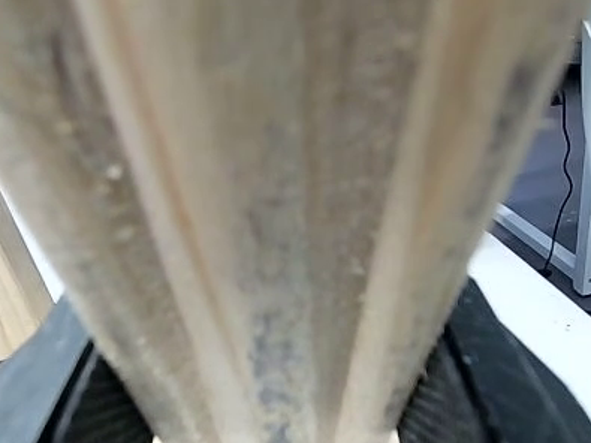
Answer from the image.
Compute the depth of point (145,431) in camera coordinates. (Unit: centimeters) 7.0 centimetres.
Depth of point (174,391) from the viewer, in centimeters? 6.1 centimetres.
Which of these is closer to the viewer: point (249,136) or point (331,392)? Point (249,136).
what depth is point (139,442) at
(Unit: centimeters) 6.8 centimetres.
